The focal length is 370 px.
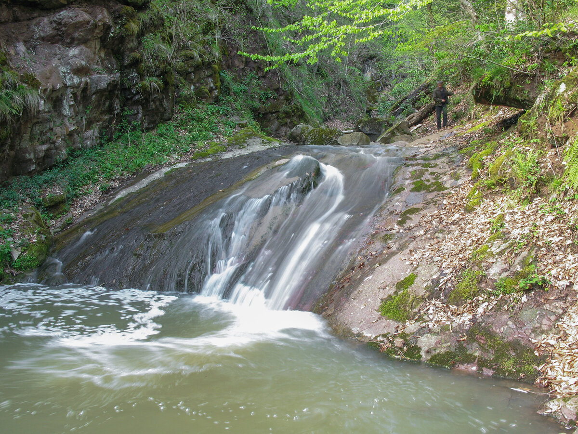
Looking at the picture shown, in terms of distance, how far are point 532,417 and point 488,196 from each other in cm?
361

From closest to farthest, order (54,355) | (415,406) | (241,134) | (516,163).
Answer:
(415,406) → (54,355) → (516,163) → (241,134)

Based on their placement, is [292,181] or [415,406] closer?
[415,406]

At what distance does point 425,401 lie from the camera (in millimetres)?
3502

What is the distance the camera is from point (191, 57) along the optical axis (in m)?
16.0

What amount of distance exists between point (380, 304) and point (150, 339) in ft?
10.6

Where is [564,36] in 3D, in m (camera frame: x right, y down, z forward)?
(4.59, -3.02, 6.15)

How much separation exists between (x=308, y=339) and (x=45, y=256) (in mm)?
7392

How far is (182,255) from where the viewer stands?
25.9 ft

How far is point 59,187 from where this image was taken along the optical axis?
10.8m

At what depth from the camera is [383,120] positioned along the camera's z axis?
63.8ft

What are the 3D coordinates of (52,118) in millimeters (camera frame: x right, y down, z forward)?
(-7045, -2924, 10969)

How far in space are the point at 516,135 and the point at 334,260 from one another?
4.00 meters

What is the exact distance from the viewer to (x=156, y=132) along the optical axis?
13.9 meters

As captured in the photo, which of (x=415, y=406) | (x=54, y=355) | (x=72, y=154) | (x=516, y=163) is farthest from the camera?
(x=72, y=154)

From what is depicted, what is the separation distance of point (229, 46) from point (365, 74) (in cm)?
1805

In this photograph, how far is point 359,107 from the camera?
27875mm

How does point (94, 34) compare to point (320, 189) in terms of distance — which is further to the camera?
point (94, 34)

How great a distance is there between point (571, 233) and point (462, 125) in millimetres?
8361

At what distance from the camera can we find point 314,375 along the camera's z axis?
3.99 metres

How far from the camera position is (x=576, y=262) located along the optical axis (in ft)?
13.1

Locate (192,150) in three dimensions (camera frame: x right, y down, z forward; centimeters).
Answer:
(-357, -245, 1361)

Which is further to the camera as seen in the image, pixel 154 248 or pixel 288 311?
pixel 154 248
